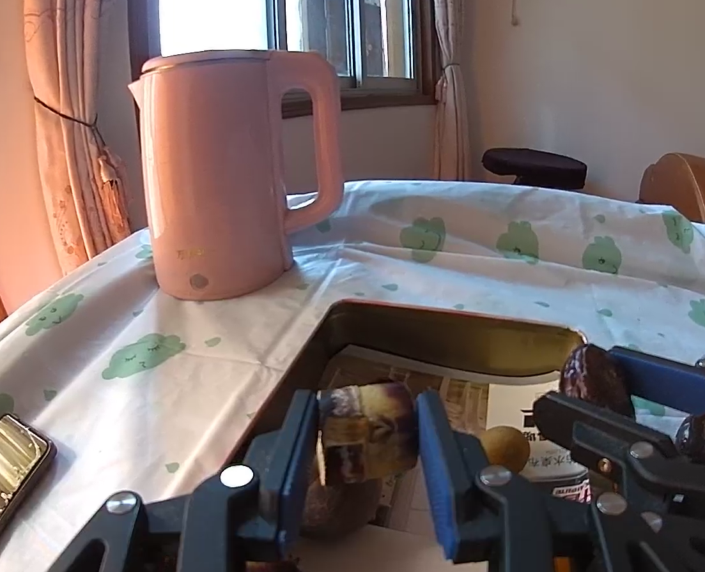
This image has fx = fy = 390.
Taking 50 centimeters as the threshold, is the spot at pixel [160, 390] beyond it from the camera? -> no
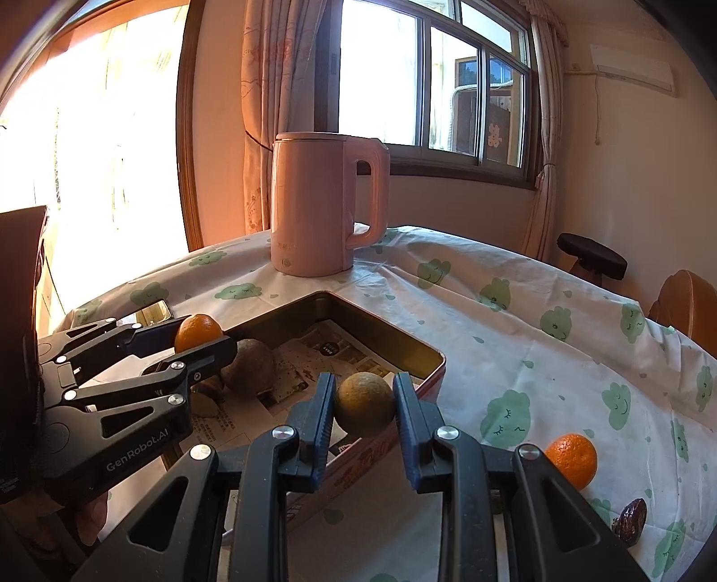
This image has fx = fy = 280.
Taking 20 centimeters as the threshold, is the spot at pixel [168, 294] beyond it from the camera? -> yes
